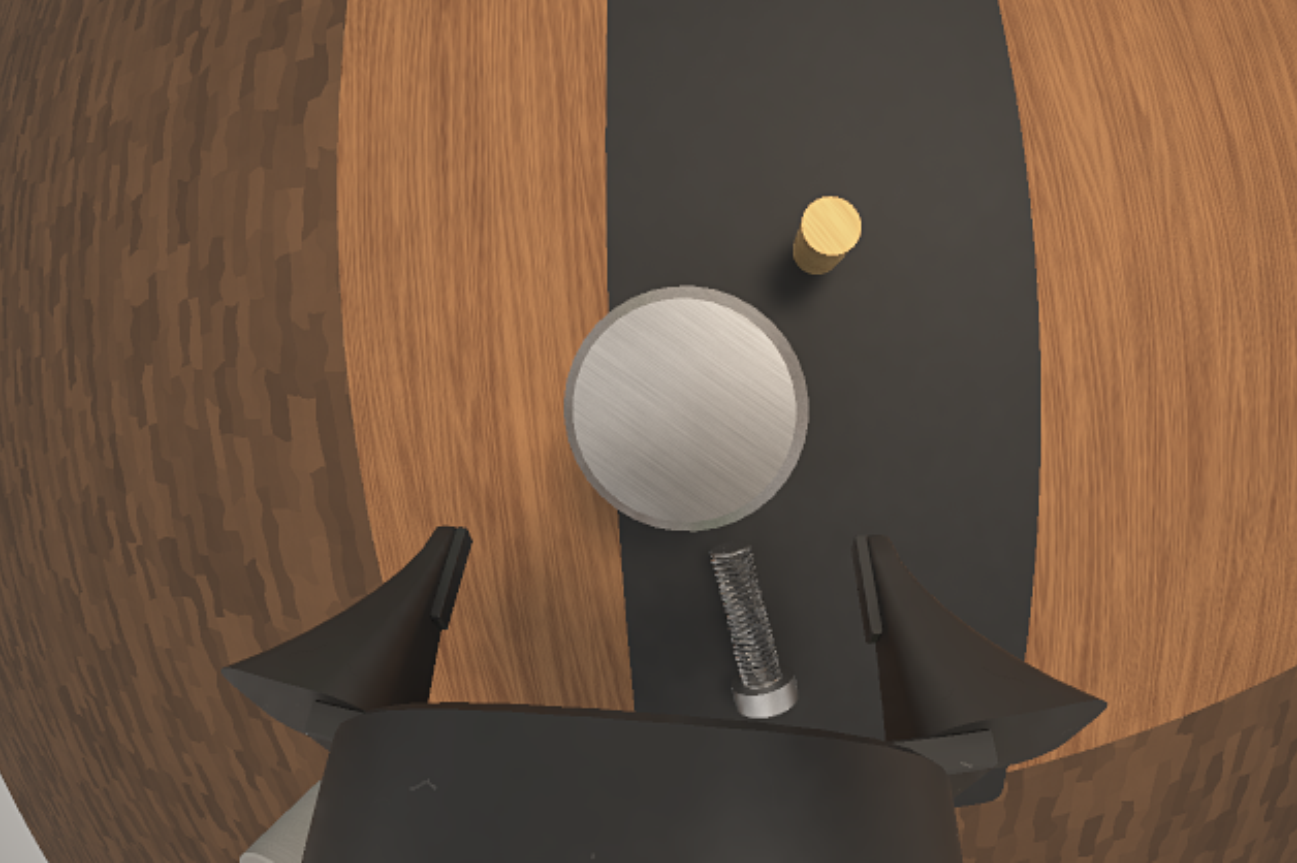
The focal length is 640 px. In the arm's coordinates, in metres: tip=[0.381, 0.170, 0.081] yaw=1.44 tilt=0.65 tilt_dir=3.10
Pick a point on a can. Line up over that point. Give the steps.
Can: at (686, 407)
Spot straight below the gripper: (694, 469)
Error right in the image: about -0.002 m
Error up in the image: about 0.018 m
Image right, in the arm's axes = (cos(yaw), sin(yaw)) = (cos(1.44), sin(1.44)) = (0.130, 0.991)
Image up, in the arm's axes = (-sin(yaw), cos(yaw)) = (-0.991, 0.130)
Move = error right * image right + error up * image up = -0.002 * (0.130, 0.991) + 0.018 * (-0.991, 0.130) = (-0.018, 0.000) m
Goal = tip + move = (0.381, 0.170) + (-0.018, 0.000) = (0.363, 0.170) m
Distance to move = sqrt((-0.018)^2 + 0.000^2) = 0.018 m
Lined up before the move (within 0.02 m)? 0.018 < 0.02, so yes
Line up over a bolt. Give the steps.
Bolt: at (750, 636)
Spot straight below the gripper: (694, 469)
Error right in the image: about 0.016 m
Error up in the image: about -0.095 m
Image right, in the arm's axes = (cos(yaw), sin(yaw)) = (cos(1.44), sin(1.44)) = (0.130, 0.991)
Image up, in the arm's axes = (-sin(yaw), cos(yaw)) = (-0.991, 0.130)
Move = error right * image right + error up * image up = 0.016 * (0.130, 0.991) + (-0.095) * (-0.991, 0.130) = (0.096, 0.004) m
Goal = tip + move = (0.381, 0.170) + (0.096, 0.004) = (0.477, 0.174) m
Distance to move = sqrt(0.096^2 + 0.004^2) = 0.096 m
Lined up before the move (within 0.02 m)? 0.096 >= 0.02, so no
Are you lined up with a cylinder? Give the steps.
Cylinder: at (825, 234)
Spot straight below the gripper: (694, 469)
Error right in the image: about 0.042 m
Error up in the image: about 0.078 m
Image right, in the arm's axes = (cos(yaw), sin(yaw)) = (cos(1.44), sin(1.44)) = (0.130, 0.991)
Image up, in the arm's axes = (-sin(yaw), cos(yaw)) = (-0.991, 0.130)
Move = error right * image right + error up * image up = 0.042 * (0.130, 0.991) + 0.078 * (-0.991, 0.130) = (-0.072, 0.052) m
Goal = tip + move = (0.381, 0.170) + (-0.072, 0.052) = (0.309, 0.222) m
Distance to move = sqrt((-0.072)^2 + 0.052^2) = 0.089 m
Lined up (within 0.02 m)? 0.089 >= 0.02, so no
